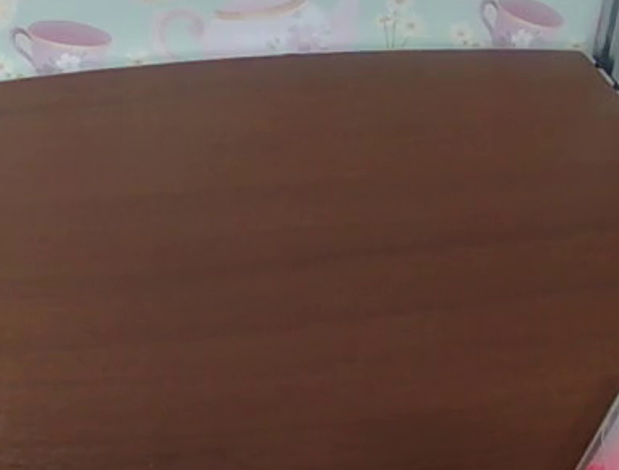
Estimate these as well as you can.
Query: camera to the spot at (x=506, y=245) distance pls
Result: Approx. 289 mm
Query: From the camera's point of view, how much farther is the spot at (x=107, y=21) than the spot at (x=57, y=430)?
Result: Approx. 200 mm
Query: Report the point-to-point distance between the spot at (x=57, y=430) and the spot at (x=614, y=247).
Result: Approx. 244 mm
